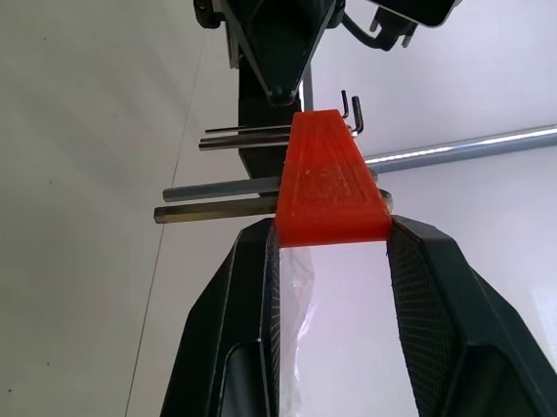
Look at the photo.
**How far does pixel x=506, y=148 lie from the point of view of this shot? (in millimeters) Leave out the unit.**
780

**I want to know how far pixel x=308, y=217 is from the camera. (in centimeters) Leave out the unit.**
10

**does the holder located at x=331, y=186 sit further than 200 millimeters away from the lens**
no

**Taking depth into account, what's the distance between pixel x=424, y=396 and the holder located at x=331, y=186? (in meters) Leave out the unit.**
0.05

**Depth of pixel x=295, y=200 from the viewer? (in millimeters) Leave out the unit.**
102

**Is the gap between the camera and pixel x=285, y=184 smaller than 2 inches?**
no

